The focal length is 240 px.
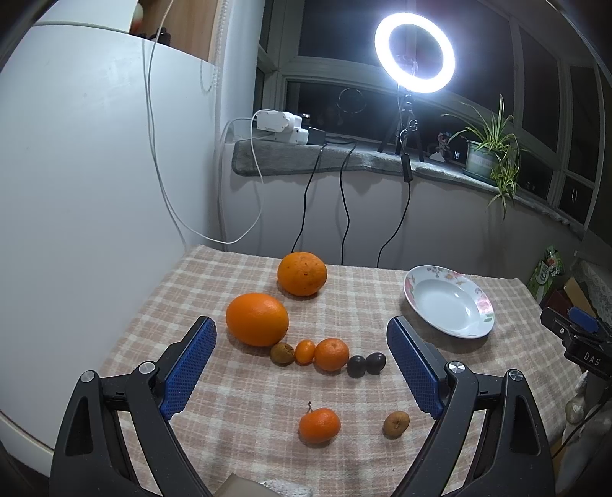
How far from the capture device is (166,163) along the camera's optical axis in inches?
12.40

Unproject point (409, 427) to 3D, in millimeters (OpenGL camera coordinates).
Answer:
(113, -180, -175)

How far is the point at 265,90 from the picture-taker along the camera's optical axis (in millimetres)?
968

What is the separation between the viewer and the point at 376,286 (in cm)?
38.7

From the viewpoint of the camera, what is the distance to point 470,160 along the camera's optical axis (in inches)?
21.61

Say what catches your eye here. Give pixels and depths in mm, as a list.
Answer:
- stemmed tangerine (319,425): 159 mm
- small tangerine (332,354): 233 mm
- large orange (257,319): 242 mm
- brown fruit (396,424): 165 mm

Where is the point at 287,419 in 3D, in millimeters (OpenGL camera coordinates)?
(-14, -161, -188)

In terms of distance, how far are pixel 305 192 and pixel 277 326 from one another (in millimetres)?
377

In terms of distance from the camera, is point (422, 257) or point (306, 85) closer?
point (422, 257)

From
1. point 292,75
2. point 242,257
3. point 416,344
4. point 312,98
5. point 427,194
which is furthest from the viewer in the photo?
point 312,98

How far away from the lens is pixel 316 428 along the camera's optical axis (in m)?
0.158

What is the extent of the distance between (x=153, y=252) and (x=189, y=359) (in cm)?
30.8

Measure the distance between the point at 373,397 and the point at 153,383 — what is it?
22.7 centimetres

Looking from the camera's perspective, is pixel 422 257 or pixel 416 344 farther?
pixel 422 257

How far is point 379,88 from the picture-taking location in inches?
37.67

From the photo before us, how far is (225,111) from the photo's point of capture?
0.478 metres

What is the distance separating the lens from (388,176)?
1.679 ft

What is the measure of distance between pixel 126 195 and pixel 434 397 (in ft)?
1.139
